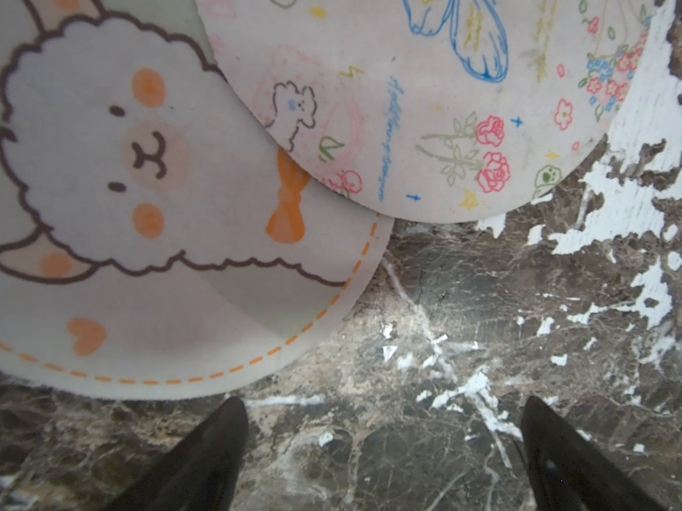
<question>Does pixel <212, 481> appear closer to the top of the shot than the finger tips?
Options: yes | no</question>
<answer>no</answer>
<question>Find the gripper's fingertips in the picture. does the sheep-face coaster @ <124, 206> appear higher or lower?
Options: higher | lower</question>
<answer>higher</answer>
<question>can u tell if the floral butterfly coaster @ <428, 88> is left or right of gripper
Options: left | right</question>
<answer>right</answer>
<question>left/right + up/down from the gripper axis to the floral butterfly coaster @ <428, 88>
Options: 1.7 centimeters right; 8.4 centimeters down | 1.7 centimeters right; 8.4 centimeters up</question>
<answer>1.7 centimeters right; 8.4 centimeters up</answer>
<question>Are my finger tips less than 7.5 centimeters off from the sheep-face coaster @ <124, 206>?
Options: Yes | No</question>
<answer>No</answer>
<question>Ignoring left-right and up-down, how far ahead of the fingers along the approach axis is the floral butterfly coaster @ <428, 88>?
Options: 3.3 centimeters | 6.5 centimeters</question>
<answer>6.5 centimeters</answer>
